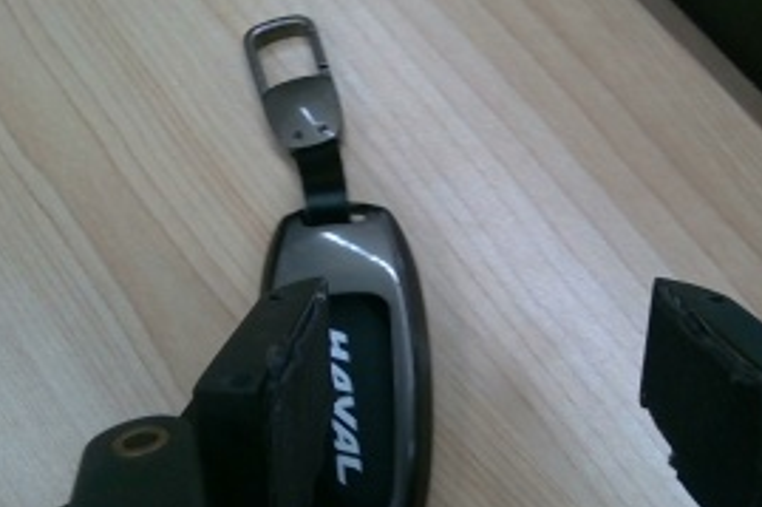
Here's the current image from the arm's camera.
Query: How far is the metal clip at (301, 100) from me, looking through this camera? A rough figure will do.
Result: 17 centimetres
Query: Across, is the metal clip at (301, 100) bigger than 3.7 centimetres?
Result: no
